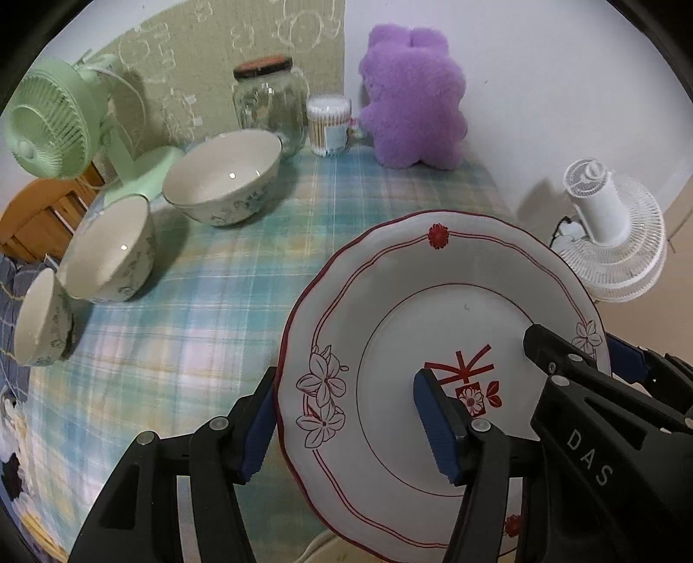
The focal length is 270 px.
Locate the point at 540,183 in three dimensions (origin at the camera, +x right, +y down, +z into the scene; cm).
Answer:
(43.9, -27.3, 45.0)

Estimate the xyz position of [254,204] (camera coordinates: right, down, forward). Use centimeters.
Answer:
(-8.8, -9.0, 22.3)

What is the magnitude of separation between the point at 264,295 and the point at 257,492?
16.3 centimetres

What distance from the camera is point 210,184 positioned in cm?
24.6

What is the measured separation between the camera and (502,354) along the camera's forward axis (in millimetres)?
126

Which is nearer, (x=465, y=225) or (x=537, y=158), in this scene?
(x=465, y=225)

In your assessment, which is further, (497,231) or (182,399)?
(182,399)

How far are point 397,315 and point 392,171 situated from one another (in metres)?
0.244

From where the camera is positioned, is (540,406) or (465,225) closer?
(540,406)

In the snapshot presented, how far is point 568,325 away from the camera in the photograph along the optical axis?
4.42 inches

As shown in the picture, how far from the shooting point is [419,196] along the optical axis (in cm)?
28.3

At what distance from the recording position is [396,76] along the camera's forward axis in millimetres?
224

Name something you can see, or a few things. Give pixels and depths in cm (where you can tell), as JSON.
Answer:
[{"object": "small bowl", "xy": [41, 321]}, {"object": "plate", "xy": [433, 345], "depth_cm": 12.9}, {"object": "green desk fan", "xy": [52, 121]}, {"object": "large bowl", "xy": [223, 177], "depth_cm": 25.0}, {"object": "purple plush toy", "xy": [411, 95], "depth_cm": 23.3}, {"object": "checked tablecloth", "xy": [181, 345], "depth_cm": 20.0}]

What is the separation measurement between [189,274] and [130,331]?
0.091m

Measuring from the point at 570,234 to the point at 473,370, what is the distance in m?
0.461

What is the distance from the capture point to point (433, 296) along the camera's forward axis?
13.7cm

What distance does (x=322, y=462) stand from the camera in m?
0.092

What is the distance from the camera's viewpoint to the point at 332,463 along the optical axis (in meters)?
0.094
